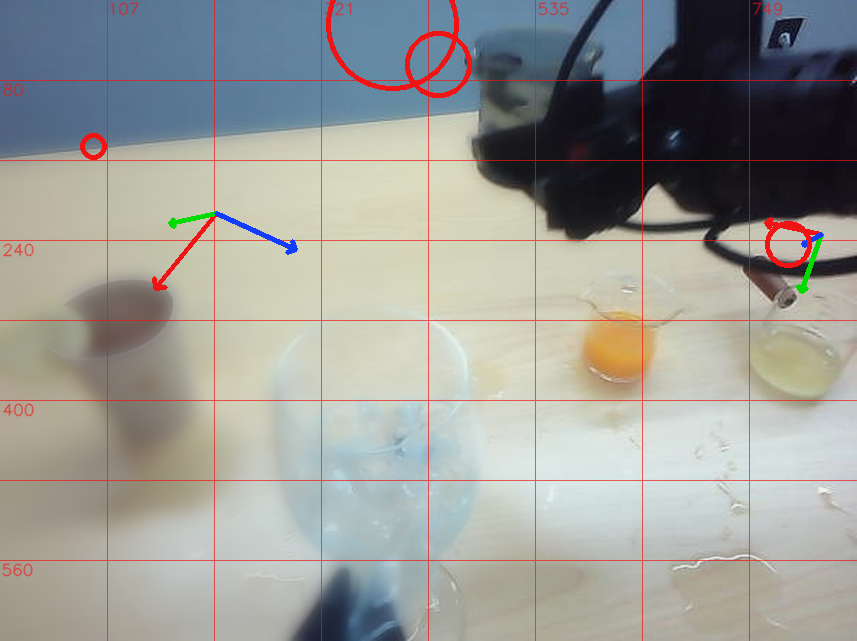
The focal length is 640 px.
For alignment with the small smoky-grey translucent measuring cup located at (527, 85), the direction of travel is right.
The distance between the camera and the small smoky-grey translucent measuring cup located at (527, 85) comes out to 295 mm.
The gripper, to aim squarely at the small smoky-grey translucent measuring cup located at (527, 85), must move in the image up.
